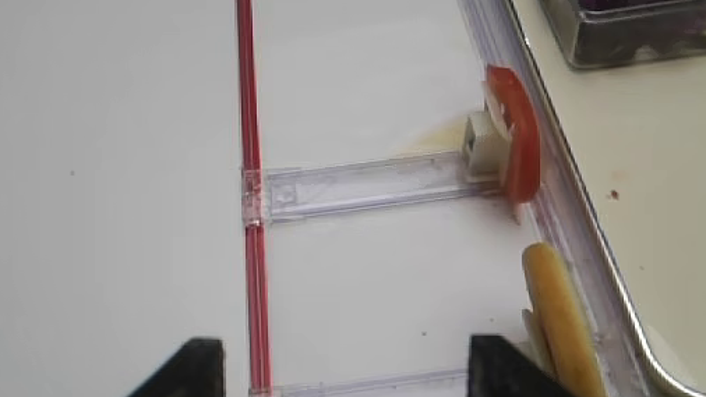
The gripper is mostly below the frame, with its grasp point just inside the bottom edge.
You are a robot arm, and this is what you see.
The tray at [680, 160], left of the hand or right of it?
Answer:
My answer: right.
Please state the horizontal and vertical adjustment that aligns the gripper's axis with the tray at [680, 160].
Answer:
It's 20.1 cm right and 4.2 cm down.
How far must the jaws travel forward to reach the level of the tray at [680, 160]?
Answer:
Still 28.7 cm.
